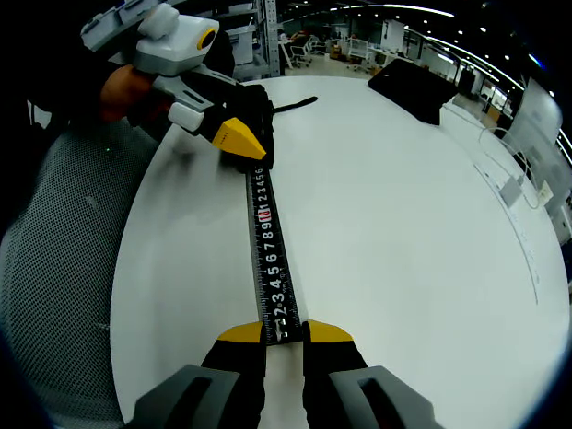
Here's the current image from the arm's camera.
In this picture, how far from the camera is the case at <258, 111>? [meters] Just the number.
0.194
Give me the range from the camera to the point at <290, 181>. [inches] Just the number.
7.8
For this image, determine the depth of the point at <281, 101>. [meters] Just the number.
0.333
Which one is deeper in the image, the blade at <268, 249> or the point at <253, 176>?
point at <253, 176>
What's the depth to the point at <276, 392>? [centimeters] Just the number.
9.2
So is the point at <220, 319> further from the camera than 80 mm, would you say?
Yes.
